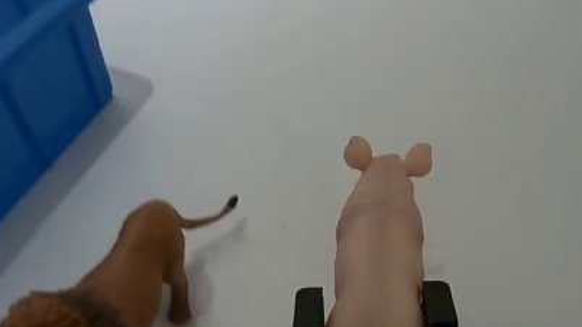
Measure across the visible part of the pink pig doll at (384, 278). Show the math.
Real size ≈ 2.6 cm
Opposite edges: (335, 277), (423, 280)
Size in the image = √((423 - 335)² + (280 - 277)²) = 88 px
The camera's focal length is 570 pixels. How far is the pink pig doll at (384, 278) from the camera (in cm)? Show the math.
Distance = focal length · real size / size in the image = 570 · 2.6 / 88 = 16.8 cm
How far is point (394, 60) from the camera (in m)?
0.358
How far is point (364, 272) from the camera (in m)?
0.167
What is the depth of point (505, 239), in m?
0.266
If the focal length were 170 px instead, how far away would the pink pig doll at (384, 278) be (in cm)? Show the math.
Distance = focal length · real size / size in the image = 170 · 2.6 / 88 = 5.0 cm
